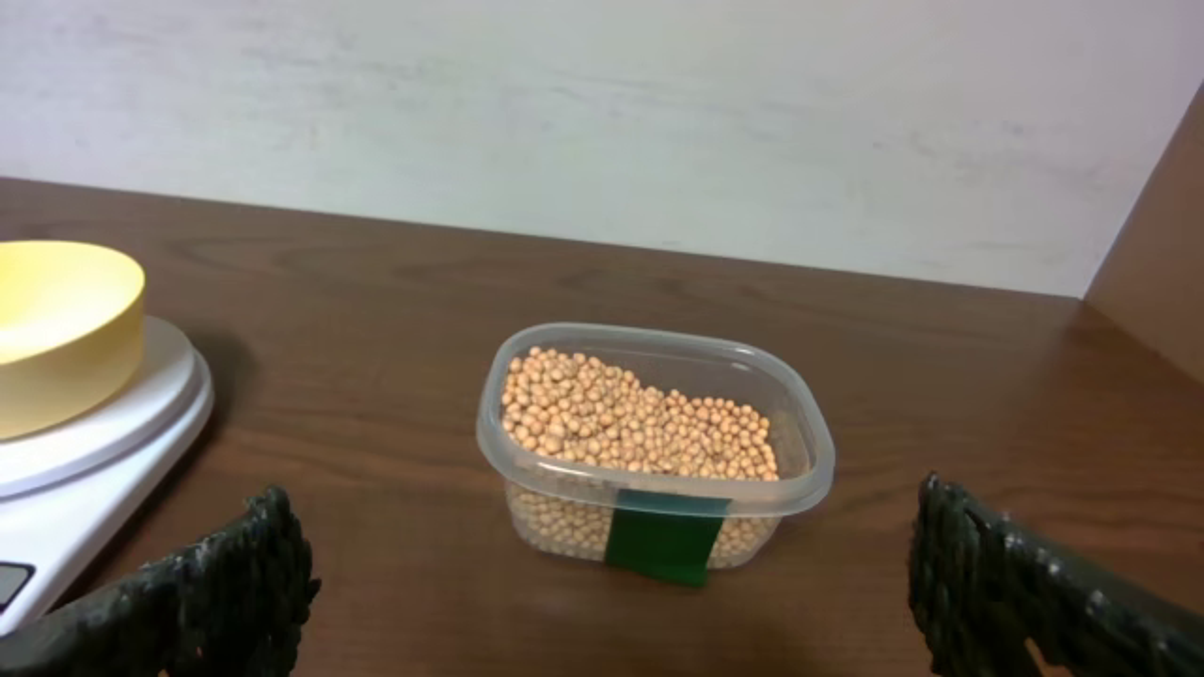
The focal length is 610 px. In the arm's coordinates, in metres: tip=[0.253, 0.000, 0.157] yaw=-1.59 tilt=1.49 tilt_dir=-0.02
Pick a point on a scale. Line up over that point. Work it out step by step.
Scale: at (81, 469)
Spot straight below the gripper: below the picture
Offset right in the picture ≈ -0.216 m
Offset up in the picture ≈ 0.136 m
Picture right, in the arm's axes = (cos(yaw), sin(yaw)) = (cos(-1.59), sin(-1.59)) = (-0.019, -1.000)
Picture up, in the arm's axes = (-sin(yaw), cos(yaw)) = (1.000, -0.019)
Move = offset right × picture right + offset up × picture up = -0.216 × (-0.019, -1.000) + 0.136 × (1.000, -0.019) = (0.140, 0.213) m
Target = tip + move = (0.253, 0.000) + (0.140, 0.213) = (0.393, 0.213) m
Distance to move = √(0.140² + 0.213²) = 0.255 m
Lined up before moving (within 0.02 m)? 0.255 ≥ 0.02, so no
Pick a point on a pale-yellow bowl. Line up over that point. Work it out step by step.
Pale-yellow bowl: at (72, 283)
Spot straight below the gripper: below the picture
Offset right in the picture ≈ -0.267 m
Offset up in the picture ≈ 0.219 m
Picture right, in the arm's axes = (cos(yaw), sin(yaw)) = (cos(-1.59), sin(-1.59)) = (-0.019, -1.000)
Picture up, in the arm's axes = (-sin(yaw), cos(yaw)) = (1.000, -0.019)
Move = offset right × picture right + offset up × picture up = -0.267 × (-0.019, -1.000) + 0.219 × (1.000, -0.019) = (0.224, 0.263) m
Target = tip + move = (0.253, 0.000) + (0.224, 0.263) = (0.477, 0.263) m
Distance to move = √(0.224² + 0.263²) = 0.345 m
Lined up before moving (within 0.02 m)? 0.345 ≥ 0.02, so no
